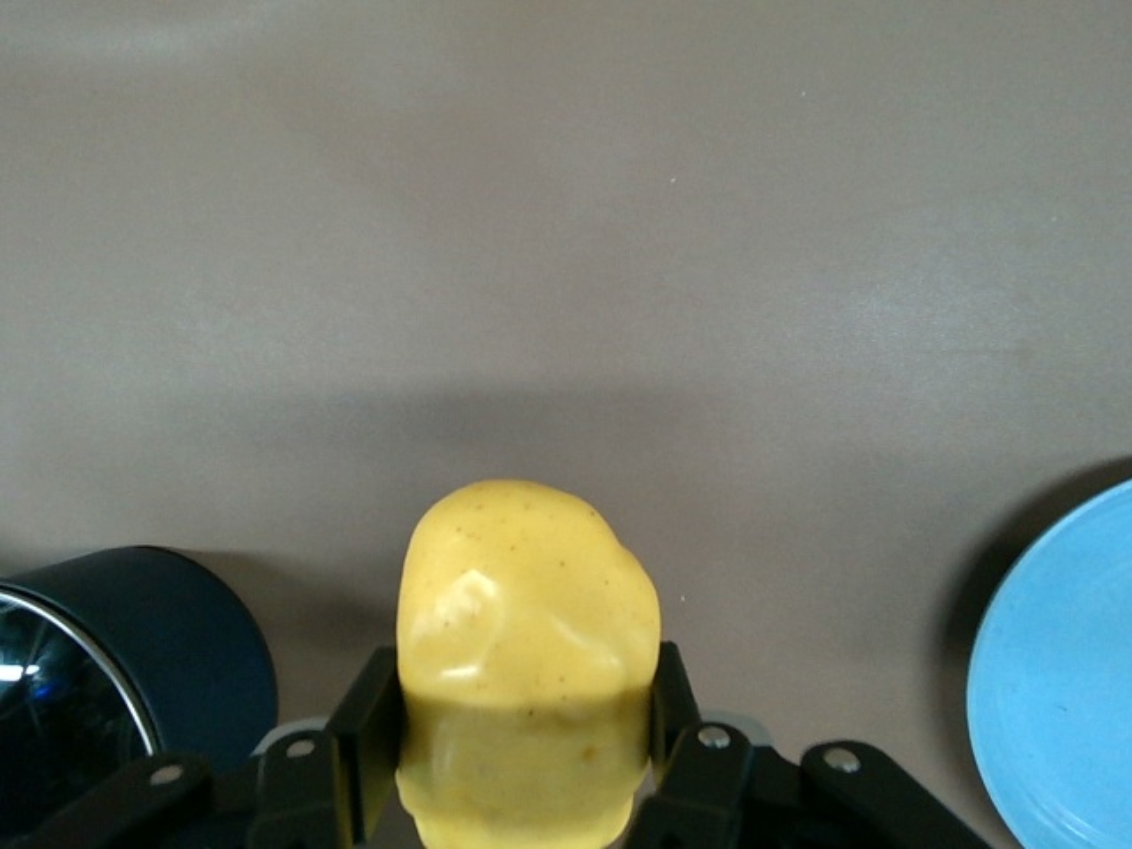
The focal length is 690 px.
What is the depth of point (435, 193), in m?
0.324
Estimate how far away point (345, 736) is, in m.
0.119
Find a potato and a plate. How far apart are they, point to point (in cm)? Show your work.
Potato: at (527, 614), depth ~ 12.9 cm
Plate: at (1051, 662), depth ~ 28.3 cm
Gap in the image plane ~ 21.9 cm
Depth gap = 28.3 - 12.9 = 15.4 cm
Total distance = sqrt(gap in the image plane**2 + depth gap**2) = sqrt(21.9**2 + 15.4**2) = 26.8 cm
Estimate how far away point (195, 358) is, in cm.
35.4
